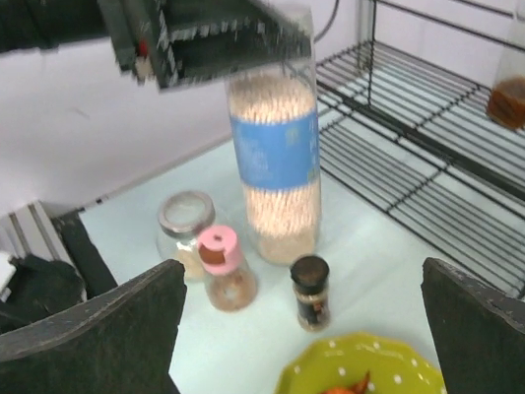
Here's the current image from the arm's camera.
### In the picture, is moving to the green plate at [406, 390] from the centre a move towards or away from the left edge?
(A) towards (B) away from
B

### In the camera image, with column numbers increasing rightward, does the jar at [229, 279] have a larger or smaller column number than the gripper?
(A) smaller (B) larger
A

